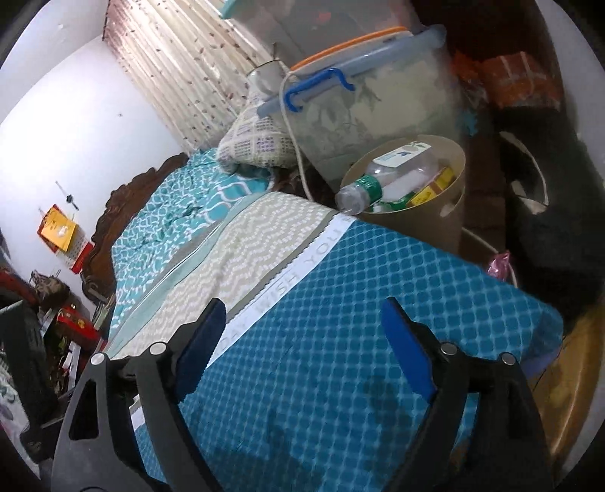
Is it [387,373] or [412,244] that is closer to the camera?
[387,373]

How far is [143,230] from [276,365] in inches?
77.13

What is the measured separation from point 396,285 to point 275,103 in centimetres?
46.0

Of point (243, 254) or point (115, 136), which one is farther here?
point (115, 136)

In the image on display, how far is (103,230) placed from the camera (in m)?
1.665

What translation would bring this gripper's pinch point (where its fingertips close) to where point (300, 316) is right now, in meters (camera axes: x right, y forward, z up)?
(-0.002, 0.105, -0.040)

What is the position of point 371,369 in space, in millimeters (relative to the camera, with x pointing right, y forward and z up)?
(53, 154, -97)

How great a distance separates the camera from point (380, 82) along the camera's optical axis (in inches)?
12.50

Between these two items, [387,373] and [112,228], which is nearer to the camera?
[387,373]

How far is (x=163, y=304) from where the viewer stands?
48.1 cm

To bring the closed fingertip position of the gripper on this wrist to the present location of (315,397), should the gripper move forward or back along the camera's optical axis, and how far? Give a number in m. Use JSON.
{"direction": "forward", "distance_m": 0.032}

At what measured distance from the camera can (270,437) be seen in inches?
5.86

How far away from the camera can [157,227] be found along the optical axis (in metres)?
1.519

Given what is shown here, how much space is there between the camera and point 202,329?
0.086 metres

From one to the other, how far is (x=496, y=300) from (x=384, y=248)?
12.4 cm

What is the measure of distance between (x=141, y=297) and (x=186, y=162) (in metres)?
2.063

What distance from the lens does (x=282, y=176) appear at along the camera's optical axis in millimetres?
758

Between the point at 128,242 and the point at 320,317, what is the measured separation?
6.835 ft

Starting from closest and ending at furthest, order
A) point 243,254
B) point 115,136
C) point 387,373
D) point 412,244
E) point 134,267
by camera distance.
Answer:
point 387,373, point 412,244, point 243,254, point 134,267, point 115,136

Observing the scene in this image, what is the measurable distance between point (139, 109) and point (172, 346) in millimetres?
2851

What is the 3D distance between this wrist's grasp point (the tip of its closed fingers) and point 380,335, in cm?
8.4

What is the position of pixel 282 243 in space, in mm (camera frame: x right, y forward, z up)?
(-30, 363, -1)

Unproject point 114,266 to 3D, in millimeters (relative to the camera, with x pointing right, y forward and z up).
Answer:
(-1702, 1599, -210)

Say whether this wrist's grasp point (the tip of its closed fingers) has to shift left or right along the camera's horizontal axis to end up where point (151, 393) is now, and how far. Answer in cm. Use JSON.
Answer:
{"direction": "left", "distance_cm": 4.7}

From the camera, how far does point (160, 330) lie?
40.9 cm

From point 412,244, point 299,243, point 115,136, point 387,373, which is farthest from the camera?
point 115,136

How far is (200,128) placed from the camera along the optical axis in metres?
1.832
